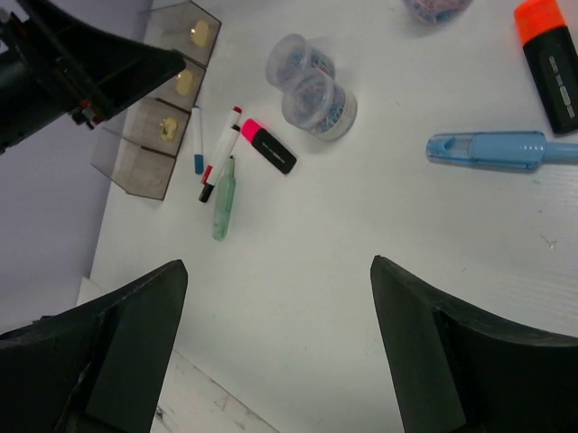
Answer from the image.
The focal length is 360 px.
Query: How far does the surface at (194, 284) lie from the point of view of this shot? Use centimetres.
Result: The depth is 51.3 cm.
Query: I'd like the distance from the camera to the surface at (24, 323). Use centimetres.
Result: Depth: 74.0 cm.
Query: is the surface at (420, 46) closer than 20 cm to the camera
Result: nope
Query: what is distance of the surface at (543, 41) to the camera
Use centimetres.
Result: The camera is 24.8 cm from the surface at (543, 41).
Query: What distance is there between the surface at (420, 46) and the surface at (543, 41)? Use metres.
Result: approx 0.106 m
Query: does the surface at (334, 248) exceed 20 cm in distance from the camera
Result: yep
